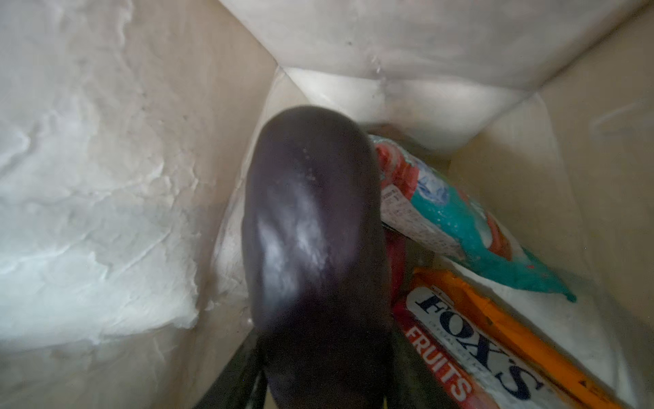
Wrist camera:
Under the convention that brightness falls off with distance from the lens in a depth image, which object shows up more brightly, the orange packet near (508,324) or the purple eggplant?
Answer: the purple eggplant
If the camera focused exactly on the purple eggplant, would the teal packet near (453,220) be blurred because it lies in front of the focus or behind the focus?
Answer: behind the focus
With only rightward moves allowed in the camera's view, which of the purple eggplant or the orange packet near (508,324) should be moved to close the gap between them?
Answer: the purple eggplant
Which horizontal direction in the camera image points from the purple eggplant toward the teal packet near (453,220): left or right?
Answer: right
